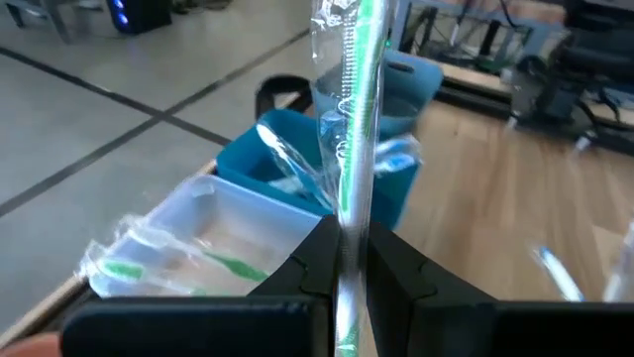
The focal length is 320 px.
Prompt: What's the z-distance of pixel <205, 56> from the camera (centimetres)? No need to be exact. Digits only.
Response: 274

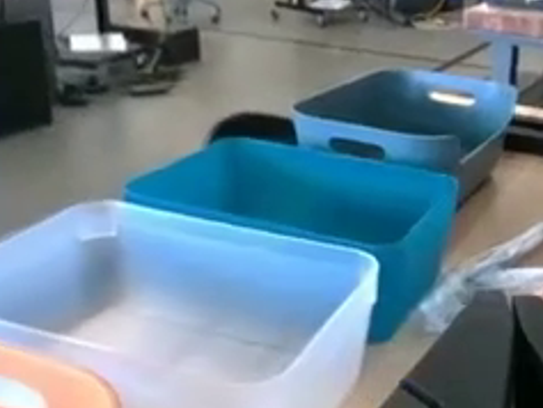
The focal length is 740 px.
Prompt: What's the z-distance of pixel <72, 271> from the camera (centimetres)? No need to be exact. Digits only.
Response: 46

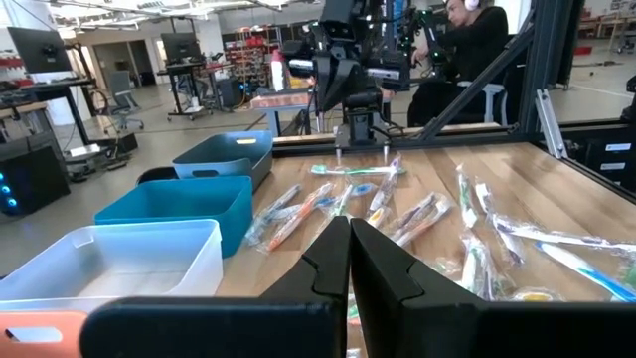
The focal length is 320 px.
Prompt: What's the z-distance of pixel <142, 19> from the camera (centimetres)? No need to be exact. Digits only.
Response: 445

